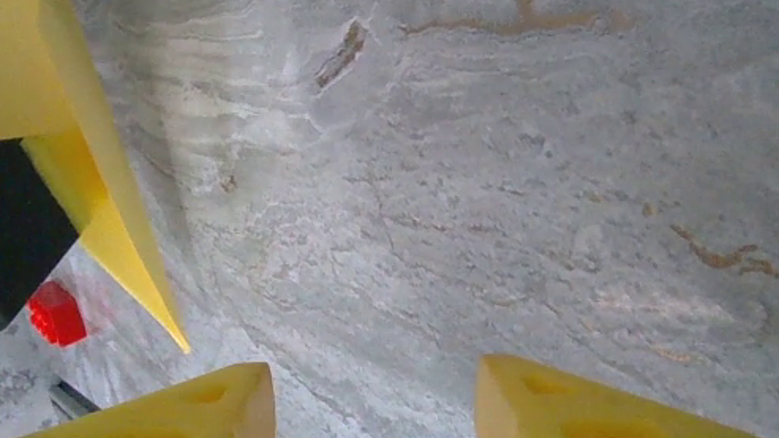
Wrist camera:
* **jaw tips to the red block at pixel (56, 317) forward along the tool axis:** 28cm.
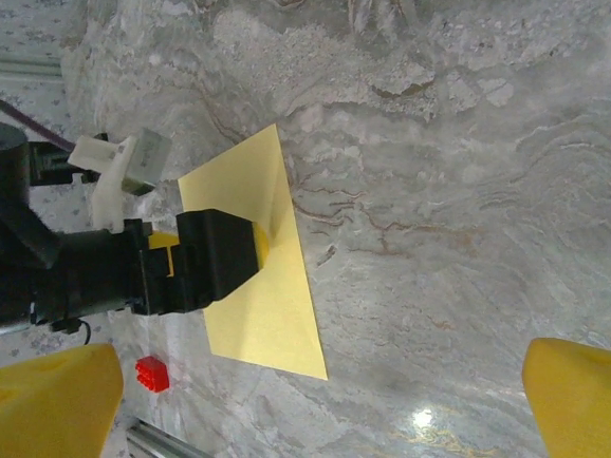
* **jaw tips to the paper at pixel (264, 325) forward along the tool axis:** 20cm.
